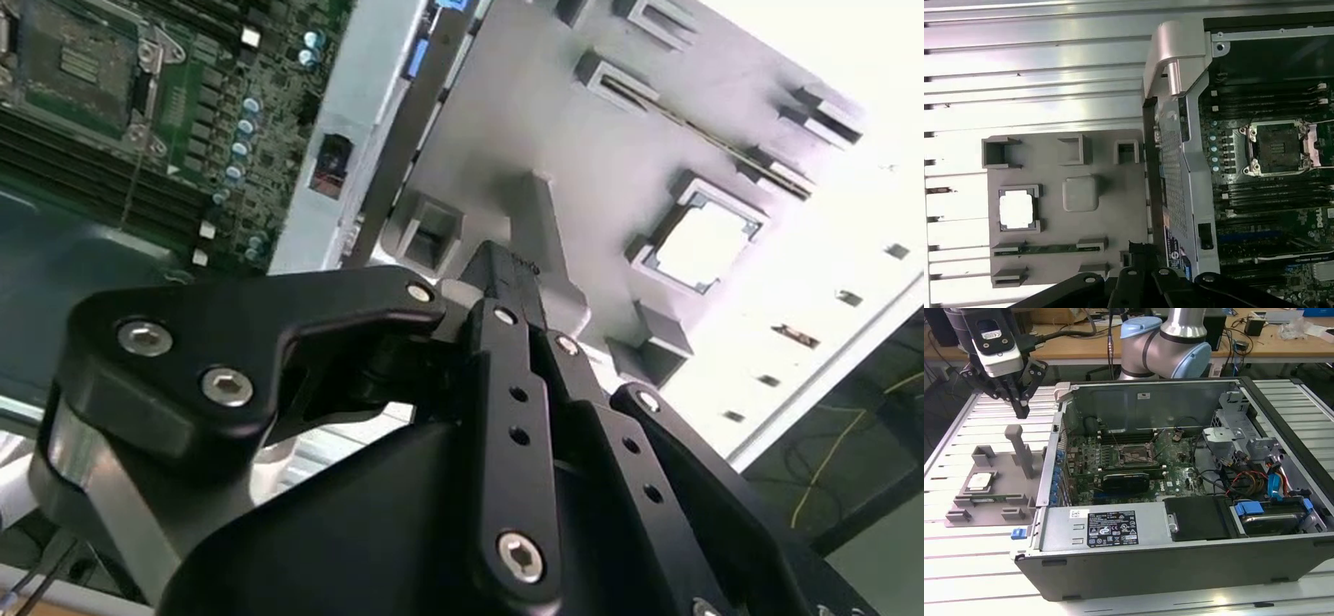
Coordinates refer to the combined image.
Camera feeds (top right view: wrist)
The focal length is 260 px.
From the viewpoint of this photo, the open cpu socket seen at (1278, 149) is 0.346 m away.
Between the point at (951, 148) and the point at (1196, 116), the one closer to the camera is the point at (1196, 116).
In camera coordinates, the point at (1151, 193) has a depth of 0.345 m.
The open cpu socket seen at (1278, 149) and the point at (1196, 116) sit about 0.203 m from each other.
